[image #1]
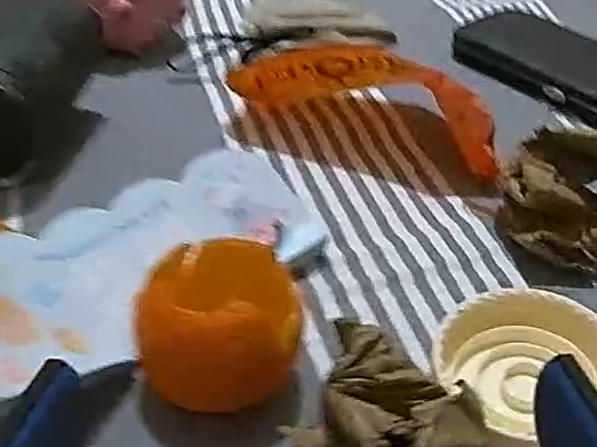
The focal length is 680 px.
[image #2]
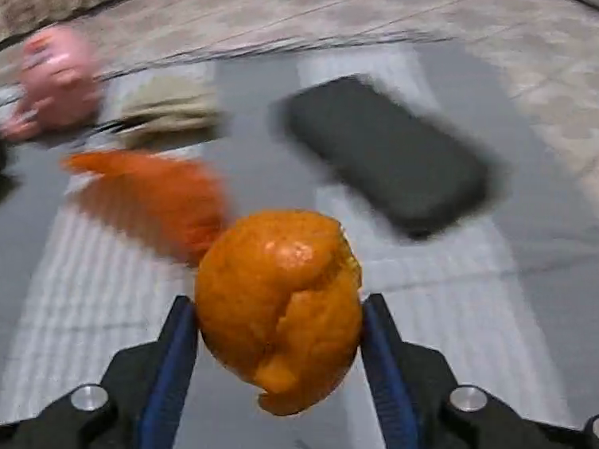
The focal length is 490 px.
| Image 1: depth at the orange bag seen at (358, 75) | 0.310 m |
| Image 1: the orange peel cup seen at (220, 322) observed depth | 0.166 m |
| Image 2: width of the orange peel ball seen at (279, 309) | 0.038 m |
